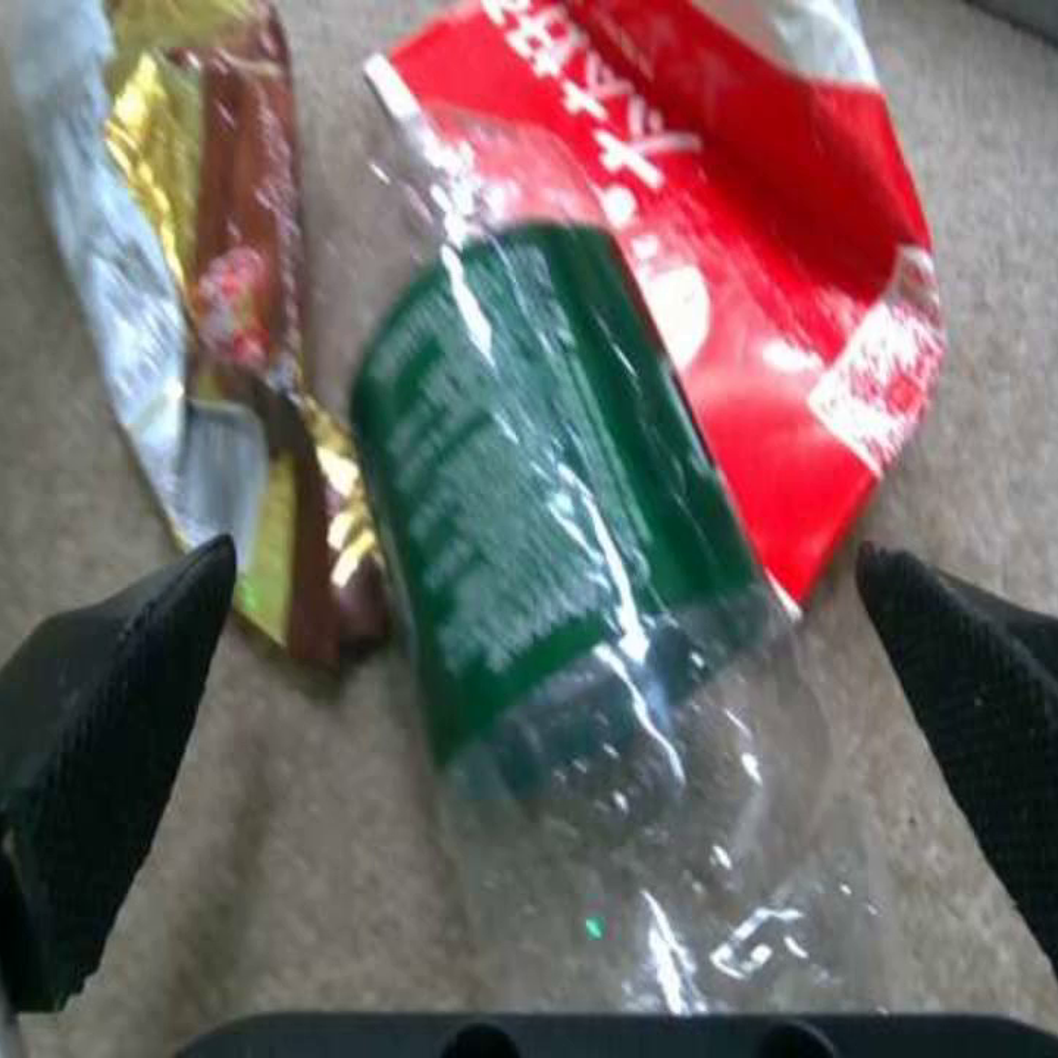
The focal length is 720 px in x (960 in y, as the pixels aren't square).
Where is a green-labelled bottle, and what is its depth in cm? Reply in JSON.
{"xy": [541, 516], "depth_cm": 10.0}
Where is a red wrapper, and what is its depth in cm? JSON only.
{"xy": [789, 250], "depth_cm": 16.3}
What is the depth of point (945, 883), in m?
0.142
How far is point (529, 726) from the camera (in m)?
0.095
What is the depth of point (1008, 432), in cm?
19.5
